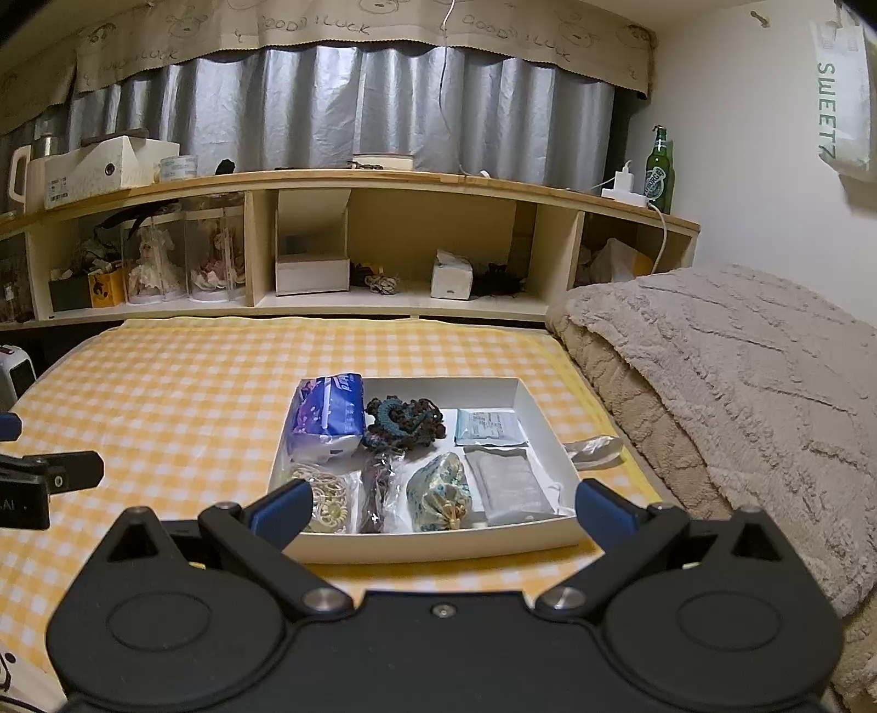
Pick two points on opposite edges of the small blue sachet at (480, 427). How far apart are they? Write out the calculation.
Physical size ≈ 9.4 cm
Edges: (456, 427), (521, 427)
Apparent size = 521 - 456 = 65 px
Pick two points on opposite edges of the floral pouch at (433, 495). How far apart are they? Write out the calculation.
Physical size ≈ 6.4 cm
Edges: (407, 503), (469, 486)
Apparent size = sqrt((469 - 407)^2 + (503 - 486)^2) = 64 px
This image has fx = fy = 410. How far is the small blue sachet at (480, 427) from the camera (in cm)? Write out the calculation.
Depth = focal length * physical size / apparent size = 410 * 9.4 / 65 = 59.3 cm
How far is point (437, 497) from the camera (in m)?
0.369
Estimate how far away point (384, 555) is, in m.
0.346
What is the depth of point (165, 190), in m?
0.630
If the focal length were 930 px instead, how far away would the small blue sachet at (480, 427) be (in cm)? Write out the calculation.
Depth = focal length * physical size / apparent size = 930 * 9.4 / 65 = 134.5 cm
